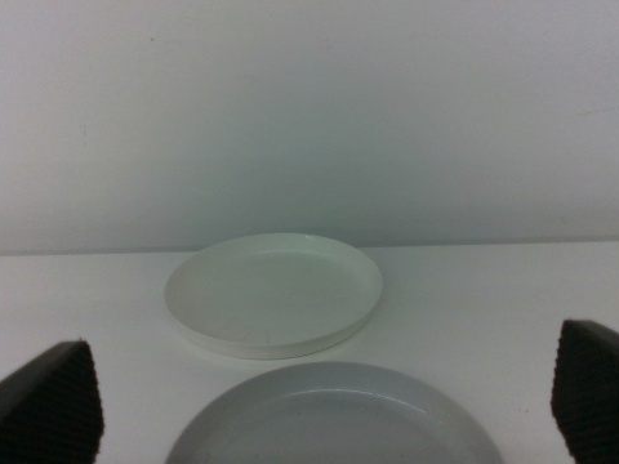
grey bowl visible - Yes.
camera-to-spot at x=145, y=143 distance - 0.614 m.
the spot at x=92, y=400 depth from viewpoint - 0.116 m.
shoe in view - No.
cream-white bowl position in the image - x=275, y=309
